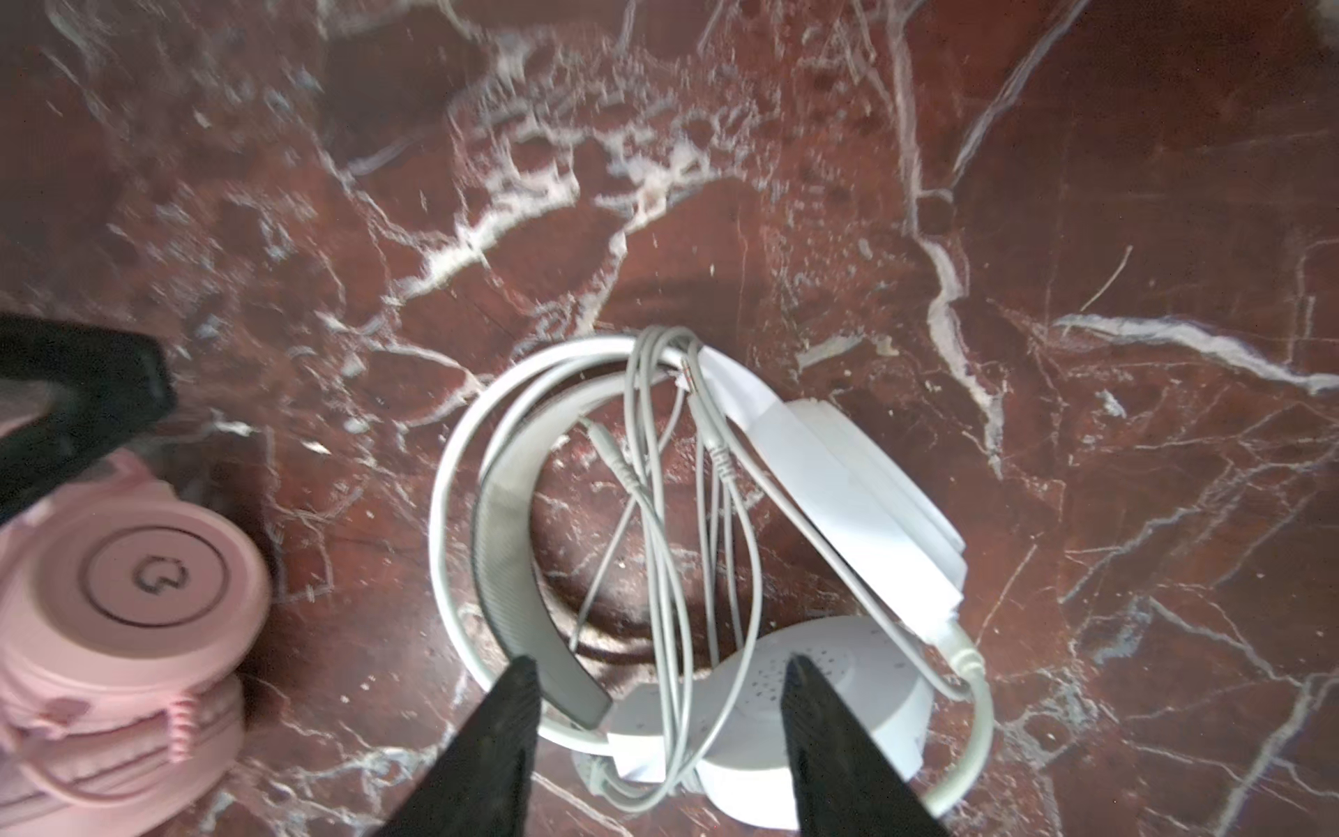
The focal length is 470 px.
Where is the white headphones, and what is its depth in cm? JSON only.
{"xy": [694, 734], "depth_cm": 17.9}
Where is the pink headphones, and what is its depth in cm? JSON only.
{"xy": [132, 579], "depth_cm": 21.6}
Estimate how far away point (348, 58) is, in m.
0.261
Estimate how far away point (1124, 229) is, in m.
0.221
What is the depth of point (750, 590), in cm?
24.6
